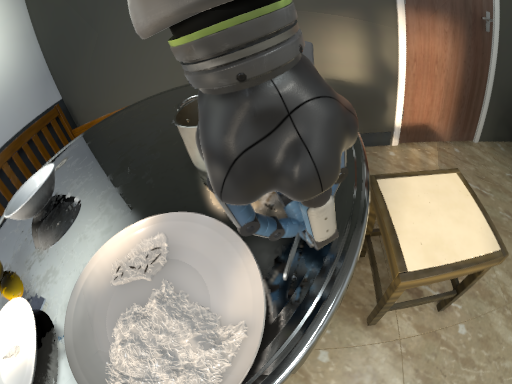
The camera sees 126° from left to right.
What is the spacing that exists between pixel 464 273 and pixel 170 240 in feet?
2.20

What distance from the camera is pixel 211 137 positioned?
0.10 metres

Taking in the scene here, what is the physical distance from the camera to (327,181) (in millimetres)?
104

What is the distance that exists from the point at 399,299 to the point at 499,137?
74.35 inches

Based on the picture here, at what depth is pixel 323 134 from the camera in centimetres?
9.5

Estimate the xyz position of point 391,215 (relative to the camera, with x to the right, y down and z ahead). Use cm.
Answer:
(37.3, 6.5, 56.6)

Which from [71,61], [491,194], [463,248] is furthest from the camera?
[71,61]

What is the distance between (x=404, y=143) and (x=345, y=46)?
858mm

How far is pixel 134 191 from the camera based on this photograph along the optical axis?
365 millimetres

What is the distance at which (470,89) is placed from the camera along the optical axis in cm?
106.0

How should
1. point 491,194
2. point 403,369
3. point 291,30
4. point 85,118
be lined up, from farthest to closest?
point 85,118 > point 491,194 > point 403,369 > point 291,30

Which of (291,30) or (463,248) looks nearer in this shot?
(291,30)

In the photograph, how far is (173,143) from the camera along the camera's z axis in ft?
1.53

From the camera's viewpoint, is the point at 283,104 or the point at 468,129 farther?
the point at 468,129

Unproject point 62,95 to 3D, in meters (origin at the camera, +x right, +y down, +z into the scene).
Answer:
(-1.678, -0.837, 1.407)

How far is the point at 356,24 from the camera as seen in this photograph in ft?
3.27

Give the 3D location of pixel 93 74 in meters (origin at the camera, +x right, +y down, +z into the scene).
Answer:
(-1.223, -0.884, 1.300)

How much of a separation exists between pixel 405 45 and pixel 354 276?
1.33 m

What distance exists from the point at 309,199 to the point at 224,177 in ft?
0.14

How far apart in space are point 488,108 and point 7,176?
361.9cm

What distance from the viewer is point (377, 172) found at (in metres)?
1.33

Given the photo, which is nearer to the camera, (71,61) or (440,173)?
(440,173)

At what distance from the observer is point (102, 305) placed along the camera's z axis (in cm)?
20.2
